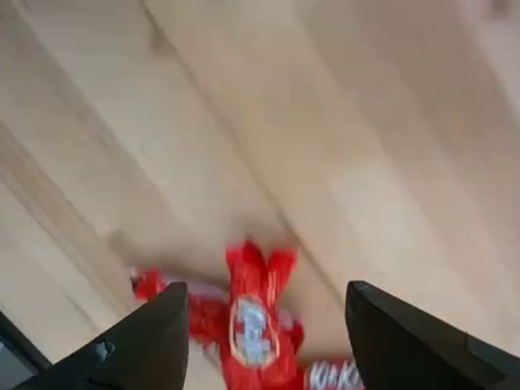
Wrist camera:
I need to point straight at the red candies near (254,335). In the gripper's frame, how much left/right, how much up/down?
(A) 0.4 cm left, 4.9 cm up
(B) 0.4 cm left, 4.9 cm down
(B) 0.4 cm left, 4.9 cm down
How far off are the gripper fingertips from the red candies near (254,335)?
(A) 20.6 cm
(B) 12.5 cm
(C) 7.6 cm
(C) 7.6 cm
